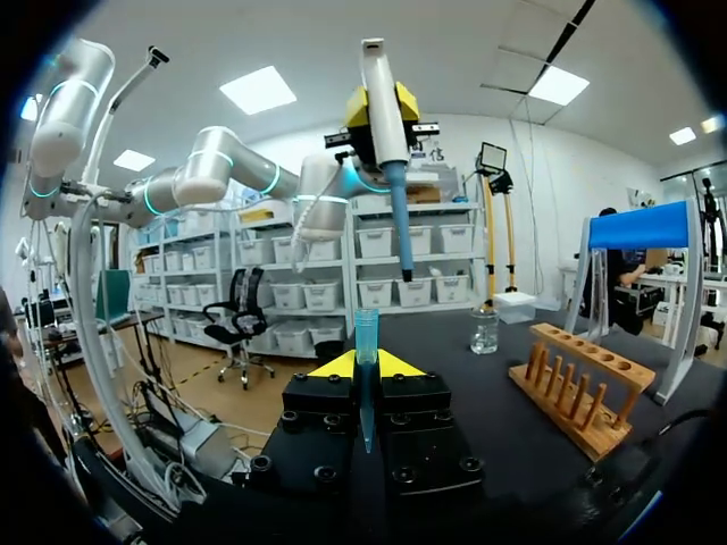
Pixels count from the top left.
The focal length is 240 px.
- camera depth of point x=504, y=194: 189 cm
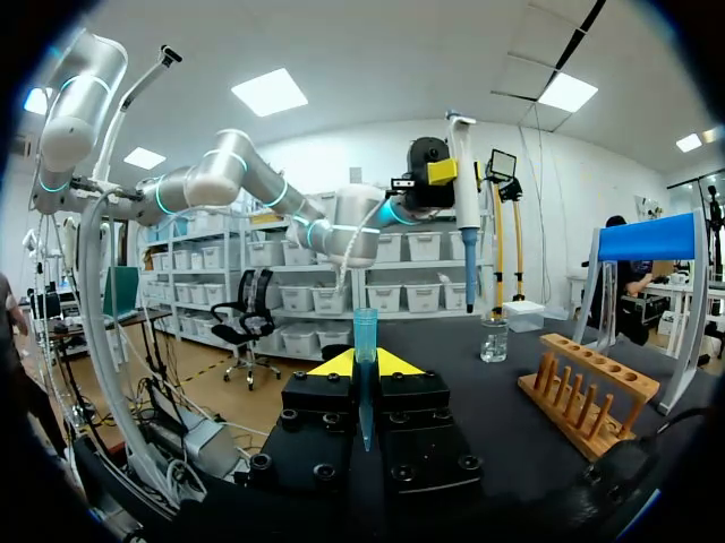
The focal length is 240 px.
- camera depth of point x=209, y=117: 187 cm
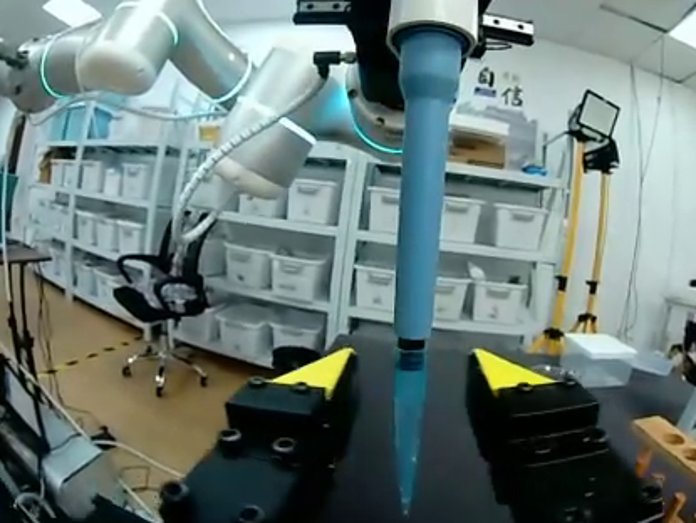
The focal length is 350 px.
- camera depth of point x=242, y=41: 253 cm
